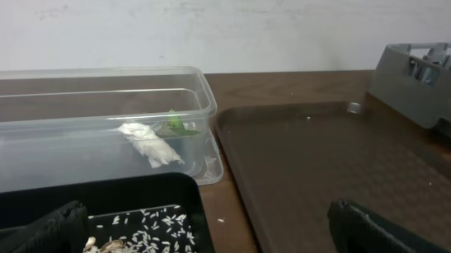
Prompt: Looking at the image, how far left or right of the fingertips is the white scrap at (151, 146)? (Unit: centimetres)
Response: For the white scrap at (151, 146): 6 cm to the left.

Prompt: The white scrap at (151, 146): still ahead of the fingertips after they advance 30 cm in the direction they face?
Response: no

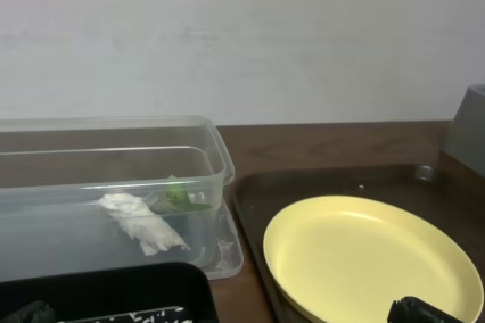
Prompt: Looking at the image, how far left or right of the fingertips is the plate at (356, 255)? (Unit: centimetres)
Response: For the plate: 13 cm to the right.

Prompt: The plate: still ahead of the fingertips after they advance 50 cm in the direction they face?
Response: no

